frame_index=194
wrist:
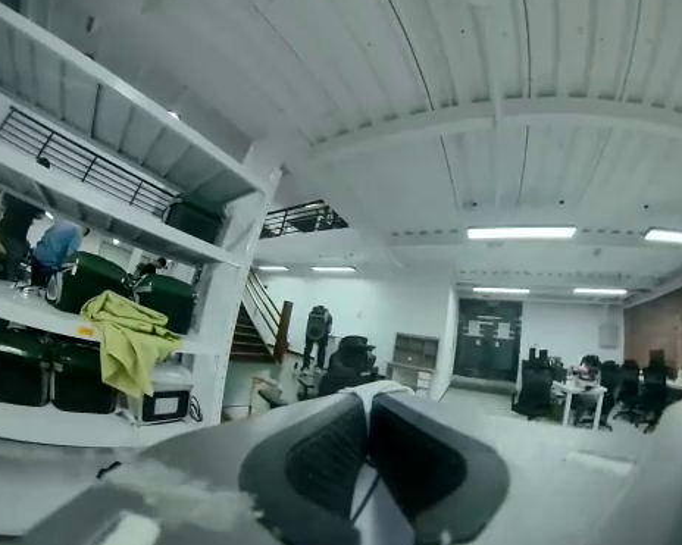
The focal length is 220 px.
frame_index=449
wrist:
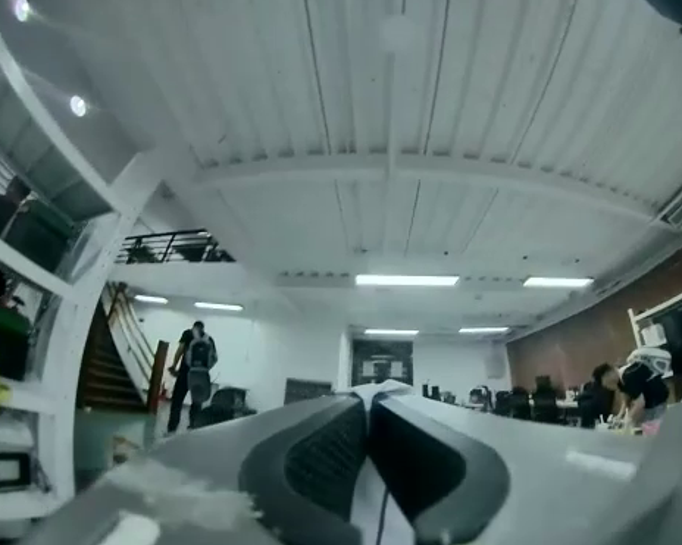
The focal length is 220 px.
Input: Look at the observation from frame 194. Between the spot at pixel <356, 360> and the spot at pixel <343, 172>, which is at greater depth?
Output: the spot at pixel <343, 172>
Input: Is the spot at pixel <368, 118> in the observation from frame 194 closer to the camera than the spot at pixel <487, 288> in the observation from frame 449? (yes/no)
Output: yes
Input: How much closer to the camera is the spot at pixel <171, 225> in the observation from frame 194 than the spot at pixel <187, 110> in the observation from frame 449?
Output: 0.42 m
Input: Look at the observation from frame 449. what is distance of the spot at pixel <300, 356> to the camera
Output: 3.99 m
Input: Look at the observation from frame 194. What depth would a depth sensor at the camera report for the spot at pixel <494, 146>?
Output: 1.48 m
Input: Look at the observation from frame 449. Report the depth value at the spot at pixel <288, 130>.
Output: 1.44 m
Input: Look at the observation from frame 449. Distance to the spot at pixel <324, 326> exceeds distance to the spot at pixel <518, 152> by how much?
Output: 2.98 m
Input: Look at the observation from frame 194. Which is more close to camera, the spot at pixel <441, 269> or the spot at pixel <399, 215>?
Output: the spot at pixel <399, 215>
